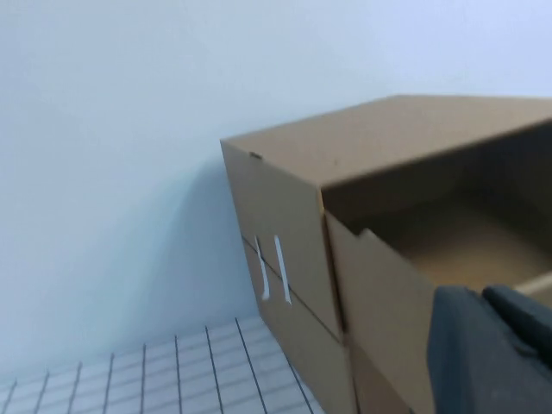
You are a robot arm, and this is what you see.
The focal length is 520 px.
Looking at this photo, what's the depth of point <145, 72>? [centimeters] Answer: Point <145, 72> sits about 63.2 centimeters away.
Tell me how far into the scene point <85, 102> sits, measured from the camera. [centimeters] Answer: About 63.0 centimeters.
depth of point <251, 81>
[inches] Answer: The camera is 26.0 inches from point <251, 81>.
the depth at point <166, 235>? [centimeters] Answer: Point <166, 235> sits about 70.8 centimeters away.
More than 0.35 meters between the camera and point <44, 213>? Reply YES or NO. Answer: YES
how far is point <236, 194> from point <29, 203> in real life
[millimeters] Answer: My estimate is 261 millimeters.
